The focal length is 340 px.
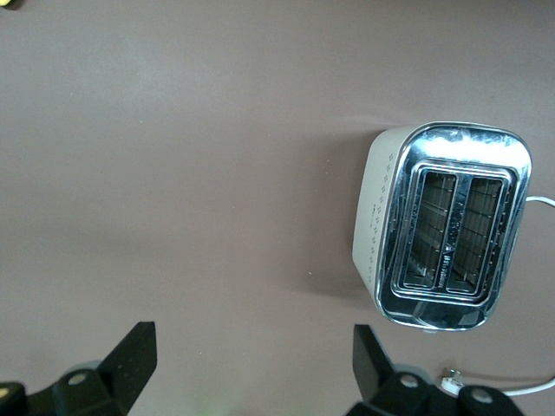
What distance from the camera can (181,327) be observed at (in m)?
0.616

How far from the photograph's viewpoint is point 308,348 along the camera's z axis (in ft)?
2.023

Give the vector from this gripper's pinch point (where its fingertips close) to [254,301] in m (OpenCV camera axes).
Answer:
(-0.035, 0.105, 0.439)

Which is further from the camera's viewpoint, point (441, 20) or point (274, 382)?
point (274, 382)

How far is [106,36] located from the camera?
0.529m

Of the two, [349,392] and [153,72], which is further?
[349,392]

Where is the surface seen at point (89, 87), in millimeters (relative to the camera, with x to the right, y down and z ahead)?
(-310, -200, 543)

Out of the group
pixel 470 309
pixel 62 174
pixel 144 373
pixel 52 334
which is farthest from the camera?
pixel 52 334

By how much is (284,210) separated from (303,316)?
0.199 m

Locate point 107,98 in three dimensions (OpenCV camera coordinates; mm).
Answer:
(-281, -182, 545)

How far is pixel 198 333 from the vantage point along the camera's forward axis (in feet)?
2.027

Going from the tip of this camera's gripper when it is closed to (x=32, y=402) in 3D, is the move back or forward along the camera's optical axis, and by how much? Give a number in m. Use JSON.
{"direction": "back", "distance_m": 0.063}

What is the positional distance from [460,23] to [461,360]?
57.6 cm

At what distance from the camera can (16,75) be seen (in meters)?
0.543

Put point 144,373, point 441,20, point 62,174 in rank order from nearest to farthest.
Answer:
point 144,373
point 441,20
point 62,174

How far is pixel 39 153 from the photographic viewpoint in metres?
0.565

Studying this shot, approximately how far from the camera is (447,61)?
52.0 centimetres

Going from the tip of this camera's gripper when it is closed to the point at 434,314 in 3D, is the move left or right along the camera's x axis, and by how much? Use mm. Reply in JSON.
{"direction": "right", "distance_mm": 200}

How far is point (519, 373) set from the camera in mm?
612

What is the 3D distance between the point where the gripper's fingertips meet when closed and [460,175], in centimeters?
31.4

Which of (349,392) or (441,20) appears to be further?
(349,392)

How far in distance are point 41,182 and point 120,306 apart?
0.846 ft

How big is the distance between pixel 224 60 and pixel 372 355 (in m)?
0.517

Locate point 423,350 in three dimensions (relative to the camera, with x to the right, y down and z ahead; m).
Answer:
(0.263, 0.259, 0.610)

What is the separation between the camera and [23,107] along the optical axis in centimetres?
55.1

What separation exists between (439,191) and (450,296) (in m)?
0.129

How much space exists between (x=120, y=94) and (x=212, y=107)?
15.3 cm
